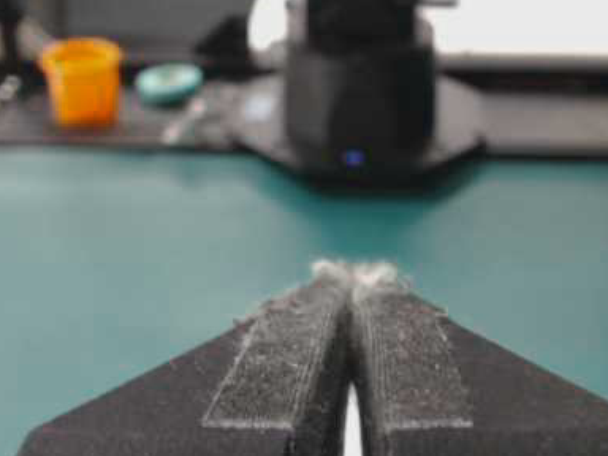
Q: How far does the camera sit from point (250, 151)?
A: Around 84.0 centimeters
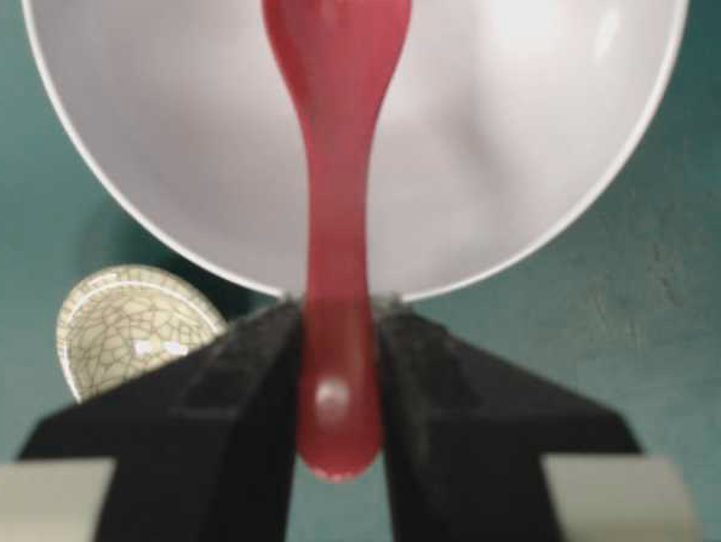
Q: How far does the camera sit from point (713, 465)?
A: Around 30.6 centimeters
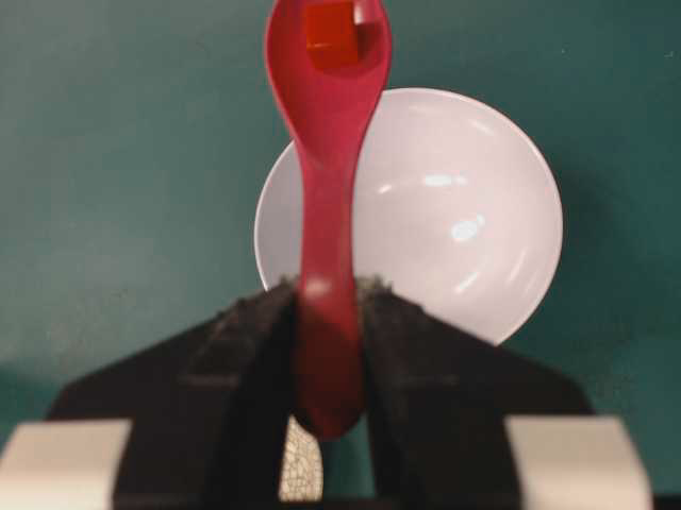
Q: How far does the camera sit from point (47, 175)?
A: Around 48.7 centimeters
